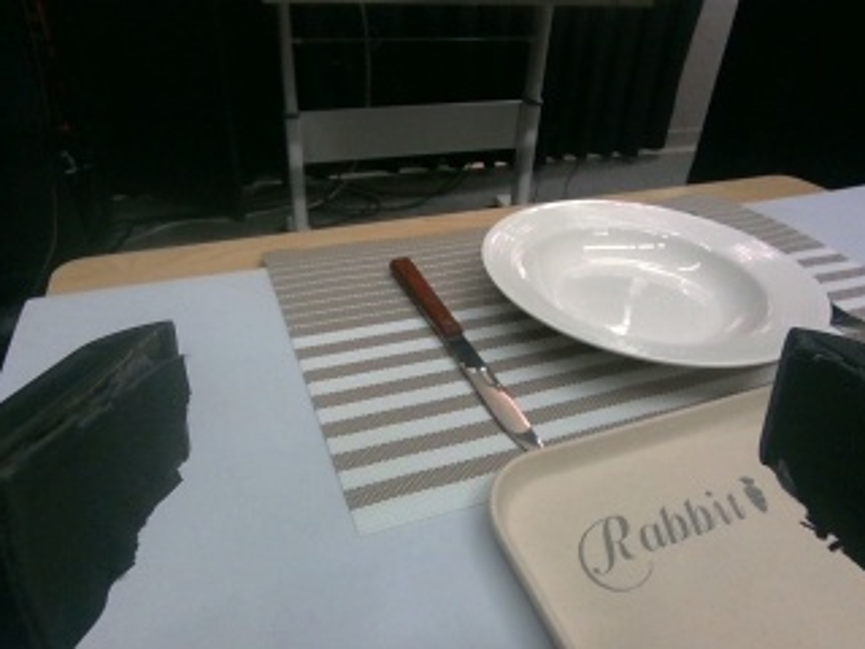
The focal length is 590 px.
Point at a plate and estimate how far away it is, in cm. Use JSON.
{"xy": [647, 279], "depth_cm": 42.2}
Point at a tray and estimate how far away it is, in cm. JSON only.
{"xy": [663, 550], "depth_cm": 24.1}
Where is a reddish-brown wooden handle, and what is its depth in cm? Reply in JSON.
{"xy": [404, 271], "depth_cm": 41.4}
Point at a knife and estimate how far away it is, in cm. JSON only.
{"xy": [493, 393], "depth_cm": 31.9}
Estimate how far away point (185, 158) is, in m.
1.673
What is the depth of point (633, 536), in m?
0.245
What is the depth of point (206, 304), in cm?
39.0
